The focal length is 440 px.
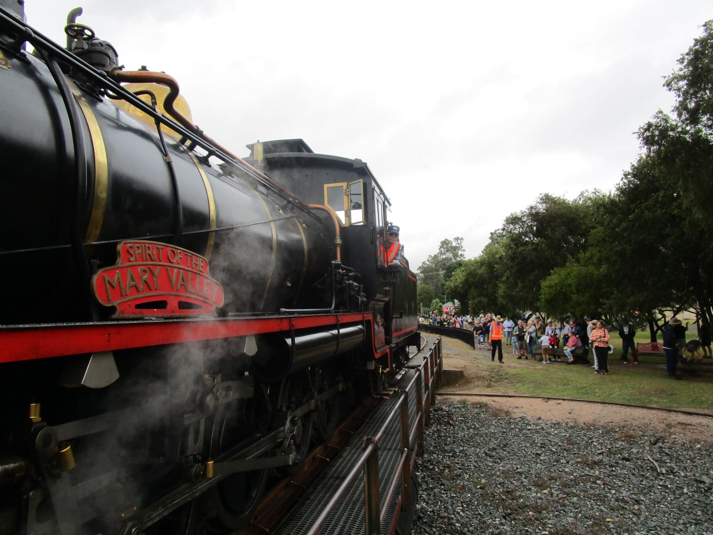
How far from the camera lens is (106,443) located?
2025 millimetres

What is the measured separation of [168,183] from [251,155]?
4.00 m

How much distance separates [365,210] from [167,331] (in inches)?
168

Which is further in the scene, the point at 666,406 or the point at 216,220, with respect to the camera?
the point at 666,406

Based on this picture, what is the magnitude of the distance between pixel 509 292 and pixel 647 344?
9.16 m

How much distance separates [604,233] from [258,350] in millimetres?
12584

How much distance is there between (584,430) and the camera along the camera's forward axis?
6258 millimetres

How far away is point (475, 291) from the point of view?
37281mm

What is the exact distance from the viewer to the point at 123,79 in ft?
7.97

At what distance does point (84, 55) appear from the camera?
8.47 ft

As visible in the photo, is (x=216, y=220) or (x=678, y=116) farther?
(x=678, y=116)

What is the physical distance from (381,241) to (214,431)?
13.4ft

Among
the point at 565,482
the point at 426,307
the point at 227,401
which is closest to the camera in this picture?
the point at 227,401

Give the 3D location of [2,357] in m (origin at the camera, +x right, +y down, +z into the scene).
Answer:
(-0.99, 0.25, 1.23)

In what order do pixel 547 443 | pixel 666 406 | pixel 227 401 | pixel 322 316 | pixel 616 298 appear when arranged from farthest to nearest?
pixel 616 298 > pixel 666 406 > pixel 547 443 > pixel 322 316 > pixel 227 401

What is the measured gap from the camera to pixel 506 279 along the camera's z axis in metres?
24.2

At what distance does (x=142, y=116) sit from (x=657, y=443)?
268 inches

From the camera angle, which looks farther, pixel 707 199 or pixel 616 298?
pixel 616 298

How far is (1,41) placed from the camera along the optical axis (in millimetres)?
1793

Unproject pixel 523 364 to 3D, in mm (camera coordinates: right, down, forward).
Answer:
(4986, 2907, 13125)

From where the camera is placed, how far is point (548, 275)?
21156 millimetres

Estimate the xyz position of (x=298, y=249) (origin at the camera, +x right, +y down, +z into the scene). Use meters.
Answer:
(-0.56, -0.17, 4.25)

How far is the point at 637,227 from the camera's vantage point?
1184 cm
